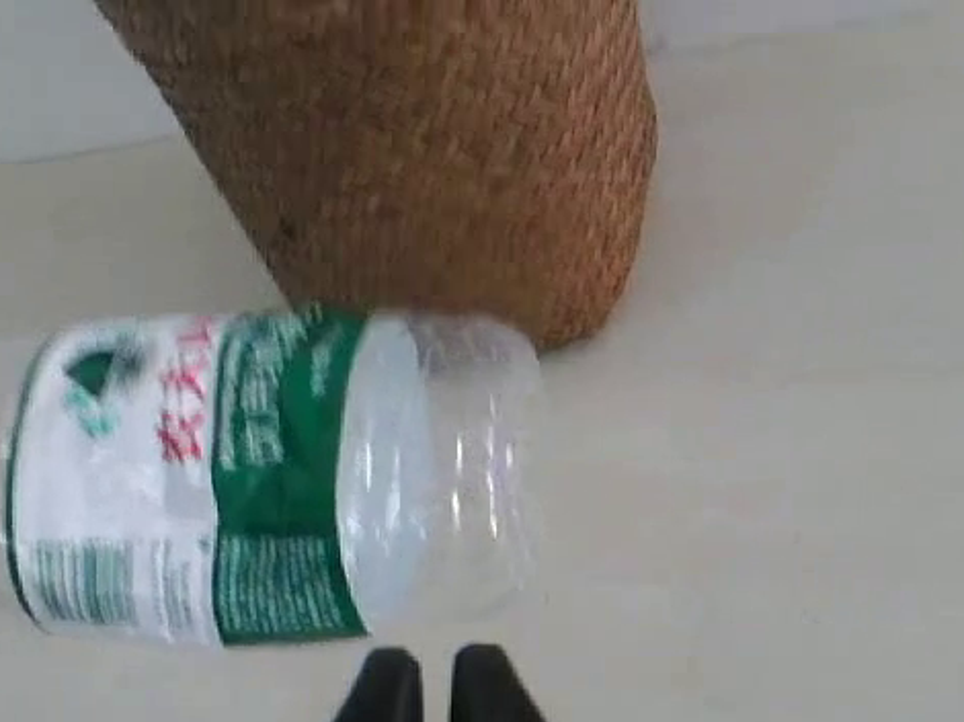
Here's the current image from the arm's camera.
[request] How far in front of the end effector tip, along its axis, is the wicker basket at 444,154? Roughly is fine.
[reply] 310 mm
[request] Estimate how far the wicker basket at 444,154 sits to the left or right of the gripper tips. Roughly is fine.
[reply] 7 mm to the right
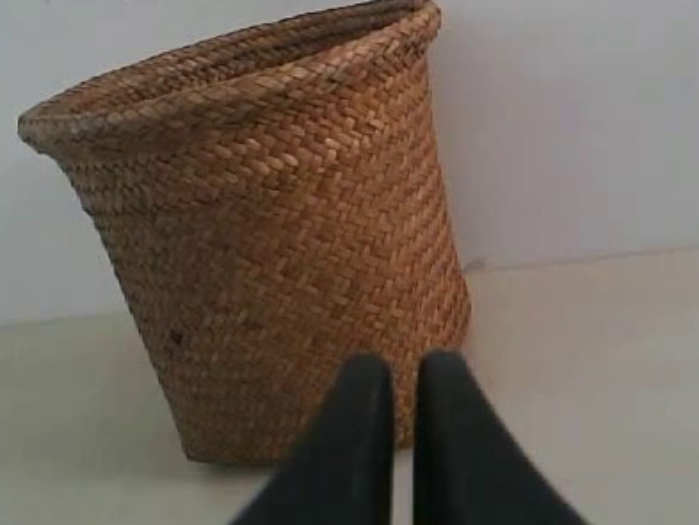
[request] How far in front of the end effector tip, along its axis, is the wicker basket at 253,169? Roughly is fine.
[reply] 316 mm
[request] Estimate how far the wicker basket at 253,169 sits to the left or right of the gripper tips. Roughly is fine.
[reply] 73 mm to the left
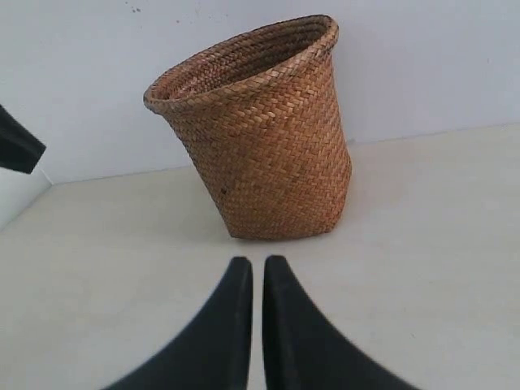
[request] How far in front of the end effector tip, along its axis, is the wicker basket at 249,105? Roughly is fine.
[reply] 319 mm
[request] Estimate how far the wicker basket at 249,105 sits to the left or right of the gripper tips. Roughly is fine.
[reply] 5 mm to the left
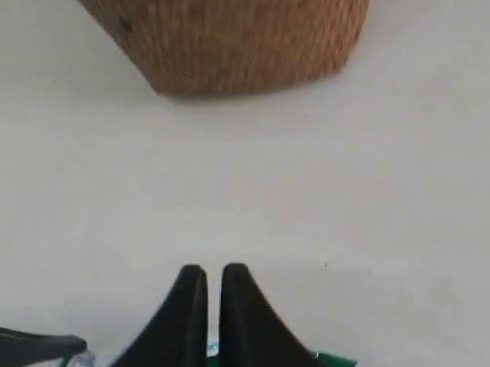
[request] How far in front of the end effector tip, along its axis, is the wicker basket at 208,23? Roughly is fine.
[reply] 202 mm
